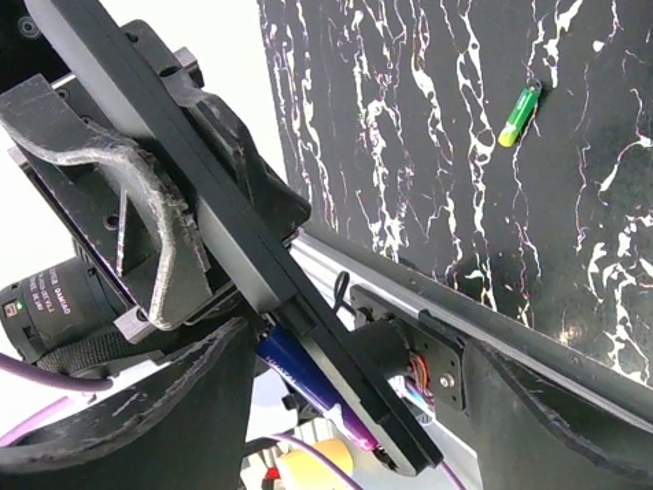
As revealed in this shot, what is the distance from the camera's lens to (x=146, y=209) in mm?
141

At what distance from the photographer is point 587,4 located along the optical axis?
0.935 ft

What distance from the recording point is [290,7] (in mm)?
596

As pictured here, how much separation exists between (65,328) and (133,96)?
0.172 meters

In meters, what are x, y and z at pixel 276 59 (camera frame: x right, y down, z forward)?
(-0.059, -0.221, 0.664)

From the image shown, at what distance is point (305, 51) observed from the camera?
1.942 feet

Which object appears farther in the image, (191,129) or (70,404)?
(70,404)

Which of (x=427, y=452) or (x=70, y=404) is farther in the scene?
(x=70, y=404)

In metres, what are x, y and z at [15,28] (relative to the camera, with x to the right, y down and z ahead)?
(-0.119, -0.083, 0.219)

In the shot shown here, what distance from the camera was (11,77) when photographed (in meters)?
0.223

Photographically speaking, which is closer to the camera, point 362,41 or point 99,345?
point 99,345

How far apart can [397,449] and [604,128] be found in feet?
0.809

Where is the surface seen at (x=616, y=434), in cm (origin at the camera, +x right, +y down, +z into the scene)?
(4.4, 2.8, 7.6)

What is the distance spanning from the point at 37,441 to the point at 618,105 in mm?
304

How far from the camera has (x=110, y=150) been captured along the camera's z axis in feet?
0.424

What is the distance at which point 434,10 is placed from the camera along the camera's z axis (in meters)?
0.393

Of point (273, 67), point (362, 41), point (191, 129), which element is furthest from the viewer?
point (273, 67)

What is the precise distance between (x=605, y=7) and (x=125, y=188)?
0.855 feet

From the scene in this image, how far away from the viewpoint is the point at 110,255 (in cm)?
18.4

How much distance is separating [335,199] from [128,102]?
0.511 m

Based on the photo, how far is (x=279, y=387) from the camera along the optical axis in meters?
0.471

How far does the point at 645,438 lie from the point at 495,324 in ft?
1.225

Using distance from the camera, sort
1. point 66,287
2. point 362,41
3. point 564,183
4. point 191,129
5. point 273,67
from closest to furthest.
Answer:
point 191,129 → point 66,287 → point 564,183 → point 362,41 → point 273,67
